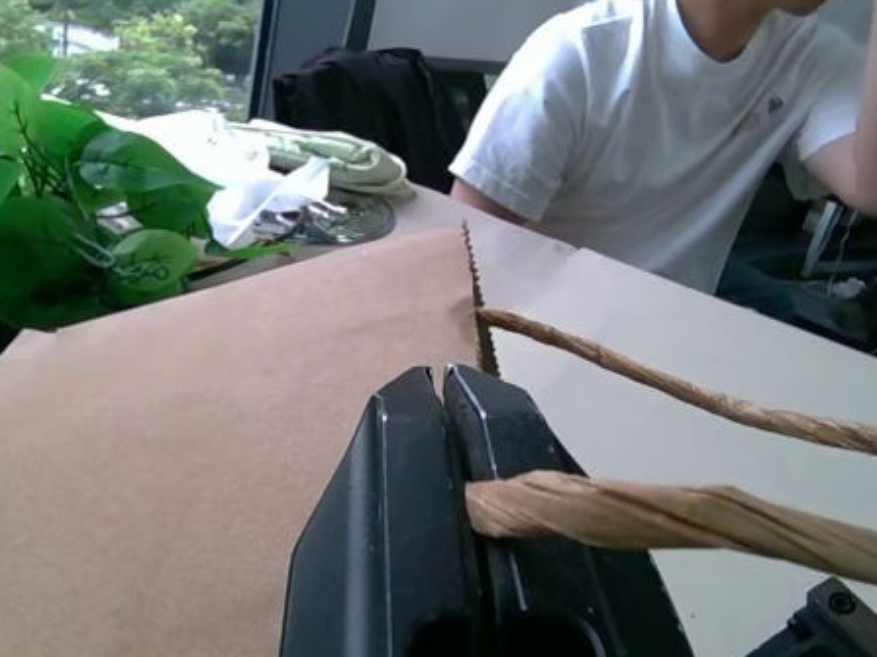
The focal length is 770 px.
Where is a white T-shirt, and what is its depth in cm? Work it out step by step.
Position in the image: (628, 144)
Opposite edges: (523, 48), (766, 170)
Size in the image = √((766 − 523)² + (170 − 48)²) = 272 px
Physical size ≈ 31.3 cm
Depth = focal length × physical size ÷ size in the image = 770 × 31.3 ÷ 272 = 88.6 cm
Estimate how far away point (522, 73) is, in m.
0.836
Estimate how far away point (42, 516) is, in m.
0.149
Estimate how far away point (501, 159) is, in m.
0.835
